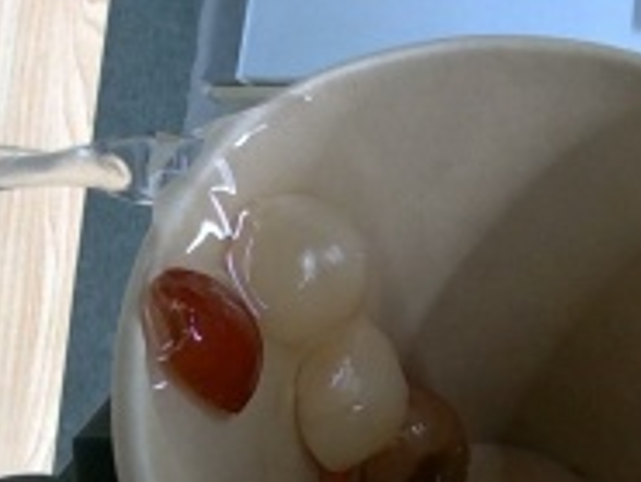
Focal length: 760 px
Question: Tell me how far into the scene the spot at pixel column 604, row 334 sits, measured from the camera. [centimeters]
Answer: About 12.1 cm.

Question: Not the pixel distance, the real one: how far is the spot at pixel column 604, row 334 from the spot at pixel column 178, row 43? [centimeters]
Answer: About 155.4 cm.

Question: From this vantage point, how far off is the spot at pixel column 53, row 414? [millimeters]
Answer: About 479 mm.

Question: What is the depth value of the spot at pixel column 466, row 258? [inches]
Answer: About 4.8 in.

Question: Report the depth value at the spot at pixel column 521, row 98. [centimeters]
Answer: About 9.5 cm.

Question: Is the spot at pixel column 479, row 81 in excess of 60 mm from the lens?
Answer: Yes.

